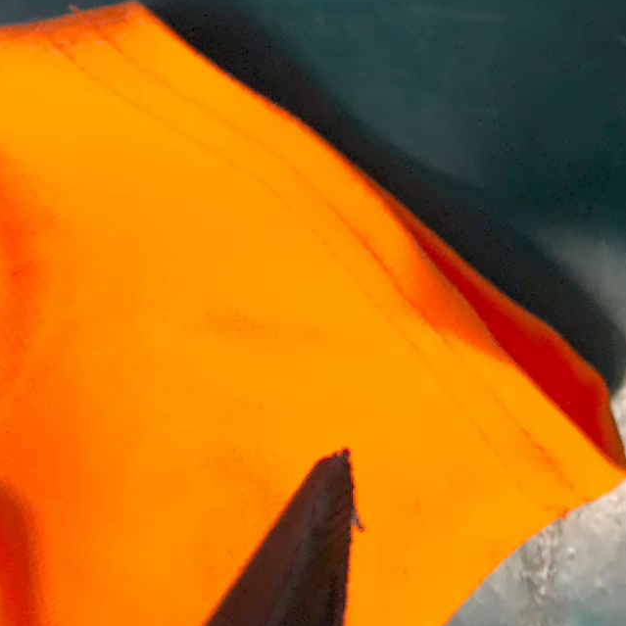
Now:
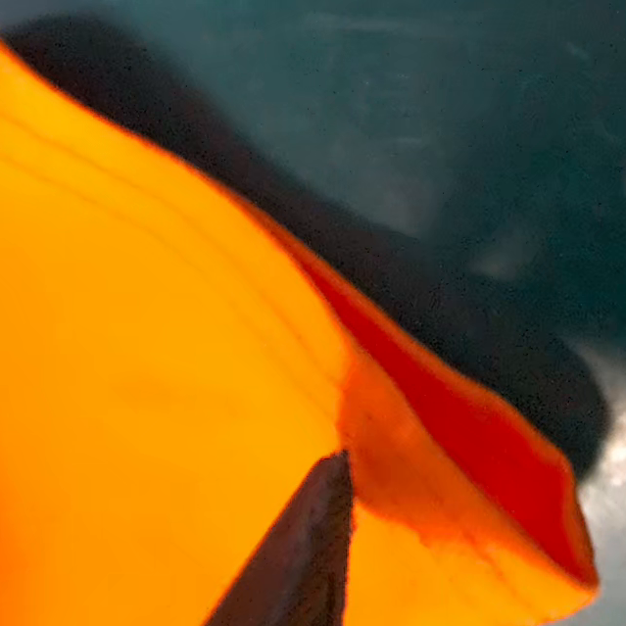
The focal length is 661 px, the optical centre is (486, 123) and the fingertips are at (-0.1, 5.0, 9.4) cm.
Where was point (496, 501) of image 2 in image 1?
[546, 403]
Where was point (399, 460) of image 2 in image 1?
[465, 372]
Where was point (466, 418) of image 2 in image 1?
[523, 337]
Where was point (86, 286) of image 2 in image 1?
[196, 225]
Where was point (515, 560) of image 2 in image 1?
[563, 448]
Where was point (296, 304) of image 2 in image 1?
[385, 243]
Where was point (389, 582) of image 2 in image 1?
[449, 476]
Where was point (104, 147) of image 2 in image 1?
[233, 106]
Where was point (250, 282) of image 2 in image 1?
[344, 224]
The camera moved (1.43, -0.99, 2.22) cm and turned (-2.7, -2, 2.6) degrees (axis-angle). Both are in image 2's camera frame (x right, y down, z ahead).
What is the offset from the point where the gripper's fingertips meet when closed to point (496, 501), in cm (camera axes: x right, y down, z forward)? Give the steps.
Same point in image 1: (546, 403)
Lens distortion: small
Without the rotation = (546, 403) rotated by (2.7, 2, -2.6) degrees = (580, 365)
Disparity in y = 365 - 501 = -136 px
Pixels from centre = 365 - 123 = 242 px
Depth = (focal length * move down - pixels from centre * move ahead) / disparity = (661 * (-0.99) - 242 * 2.22) / (-136) = (-654.39 - 537.24) / (-136) = -1191.63 / (-136) = 8.8 cm
Right of the camera ≈ 0.1 cm
Down from the camera ≈ 4.7 cm
From the fingertips = (right, down, depth) - fingertips = (0.1, 4.7, 8.8) - (-0.1, 5.0, 9.4) = (0.2, -0.3, -0.6) cm
Would the fingertips close on that exact spot? yes
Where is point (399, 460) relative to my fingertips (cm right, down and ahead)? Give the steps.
Same point in image 1: (465, 372)
Lens distortion: small
Without the rotation = (465, 372) rotated by (2.7, 2, -2.6) degrees = (499, 337)
Disparity in y = 337 - 460 = -123 px
Pixels from centre = 337 - 123 = 214 px
Depth = (focal length * move down - pixels from centre * move ahead) / disparity = (661 * (-0.99) - 214 * 2.22) / (-123) = (-654.39 - 475.08) / (-123) = -1129.47 / (-123) = 9.2 cm
Right of the camera ≈ -1.2 cm
Down from the camera ≈ 4.4 cm
From the fingertips = (right, down, depth) - fingertips = (-1.2, 4.4, 9.2) - (-0.1, 5.0, 9.4) = (-1.1, -0.6, -0.2) cm
Would the fingertips close on that exact spot? yes
